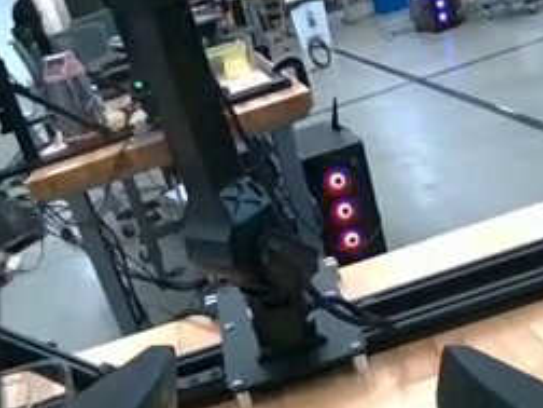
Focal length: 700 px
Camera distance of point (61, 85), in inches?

78.7in

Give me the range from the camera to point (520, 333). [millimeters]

585mm

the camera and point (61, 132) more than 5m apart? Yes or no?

No

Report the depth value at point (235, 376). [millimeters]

602mm

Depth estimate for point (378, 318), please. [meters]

0.634m

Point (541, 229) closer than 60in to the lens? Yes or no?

Yes

